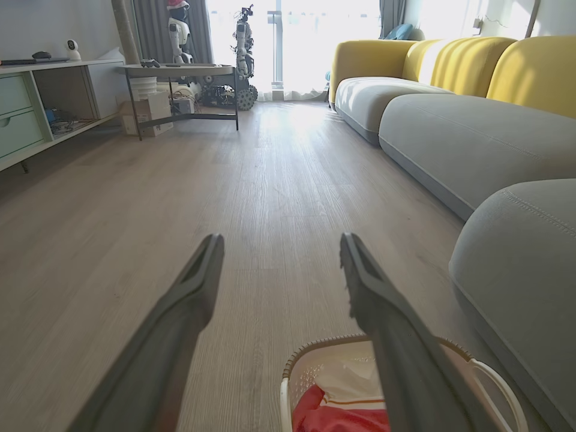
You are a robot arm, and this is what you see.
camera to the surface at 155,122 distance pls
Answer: Around 212 centimeters.
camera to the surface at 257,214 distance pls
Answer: Around 116 centimeters.
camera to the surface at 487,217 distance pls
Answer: Around 57 centimeters.
